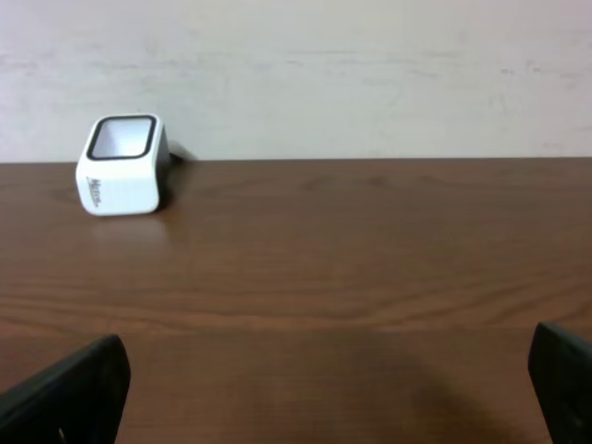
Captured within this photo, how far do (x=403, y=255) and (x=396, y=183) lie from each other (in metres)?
0.169

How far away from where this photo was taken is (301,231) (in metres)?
0.443

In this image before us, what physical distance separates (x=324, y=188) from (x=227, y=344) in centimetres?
27.6

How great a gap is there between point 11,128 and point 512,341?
700 millimetres

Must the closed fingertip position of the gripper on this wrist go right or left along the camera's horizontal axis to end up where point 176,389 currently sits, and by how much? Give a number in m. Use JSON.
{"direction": "left", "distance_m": 0.087}

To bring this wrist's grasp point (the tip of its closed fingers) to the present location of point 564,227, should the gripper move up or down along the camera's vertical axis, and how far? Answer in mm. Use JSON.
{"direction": "up", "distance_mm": 28}

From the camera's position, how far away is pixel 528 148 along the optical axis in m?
0.597

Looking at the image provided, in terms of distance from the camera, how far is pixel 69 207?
0.506 meters

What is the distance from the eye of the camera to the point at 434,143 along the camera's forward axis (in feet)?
1.963

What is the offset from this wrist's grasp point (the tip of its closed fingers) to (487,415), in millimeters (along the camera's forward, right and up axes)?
(154, 118, -90)

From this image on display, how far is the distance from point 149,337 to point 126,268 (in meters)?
0.103

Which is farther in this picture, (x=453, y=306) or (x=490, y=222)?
(x=490, y=222)

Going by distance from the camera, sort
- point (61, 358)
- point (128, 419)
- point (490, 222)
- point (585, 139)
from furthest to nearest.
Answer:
1. point (585, 139)
2. point (490, 222)
3. point (61, 358)
4. point (128, 419)

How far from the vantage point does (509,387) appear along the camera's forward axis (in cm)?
26.4

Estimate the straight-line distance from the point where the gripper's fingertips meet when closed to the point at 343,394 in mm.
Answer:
194

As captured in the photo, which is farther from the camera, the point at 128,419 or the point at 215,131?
the point at 215,131

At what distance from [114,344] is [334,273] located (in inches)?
11.69

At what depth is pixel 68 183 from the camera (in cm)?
57.0

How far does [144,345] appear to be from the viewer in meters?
0.313

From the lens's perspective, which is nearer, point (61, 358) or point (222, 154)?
point (61, 358)

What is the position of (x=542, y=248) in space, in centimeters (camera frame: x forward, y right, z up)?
(39.8, 25.5, -2.8)

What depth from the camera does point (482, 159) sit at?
0.597 m

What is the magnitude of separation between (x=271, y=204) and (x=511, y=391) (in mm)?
325

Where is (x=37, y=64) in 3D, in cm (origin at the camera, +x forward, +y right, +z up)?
(55.9, -35.0, 21.4)

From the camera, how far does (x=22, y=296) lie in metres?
0.369

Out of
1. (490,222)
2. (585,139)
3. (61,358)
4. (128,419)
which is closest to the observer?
(128,419)

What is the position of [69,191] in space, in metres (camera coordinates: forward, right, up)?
(0.547, -0.300, 0.040)
